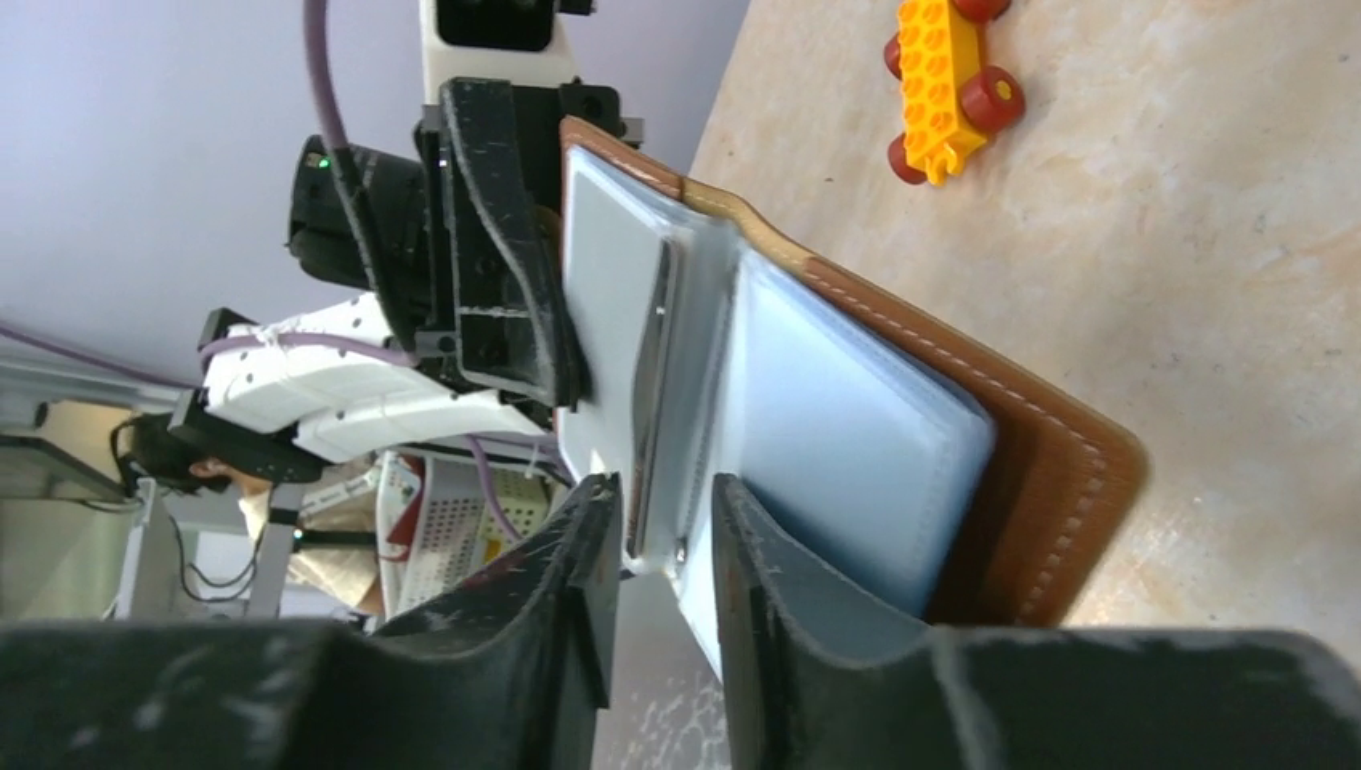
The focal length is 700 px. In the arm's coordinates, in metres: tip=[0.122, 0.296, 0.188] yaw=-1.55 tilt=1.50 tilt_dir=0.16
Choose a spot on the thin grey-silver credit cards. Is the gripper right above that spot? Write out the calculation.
Thin grey-silver credit cards: pixel (650, 385)
Spot straight below the gripper: (672, 487)
Gap right in the picture ≈ 0.012 m, after correcting for the viewing angle (in raw pixels, the point is left of the landing spot)
Gap up in the picture ≈ 0.016 m
Picture right, in the arm's axes = (cos(yaw), sin(yaw)) = (cos(-1.55), sin(-1.55)) = (0.021, -1.000)
Picture up, in the arm's axes = (-sin(yaw), cos(yaw)) = (1.000, 0.021)
Move = gap right · picture right + gap up · picture up = 0.012 · (0.021, -1.000) + 0.016 · (1.000, 0.021) = (0.016, -0.012) m
Target = tip + move = (0.122, 0.296) + (0.016, -0.012) = (0.138, 0.284) m
Distance to move = √(0.016² + (-0.012)²) = 0.02000 m
Lined up (within 0.02 m)? 0.02000 ≥ 0.02, so no
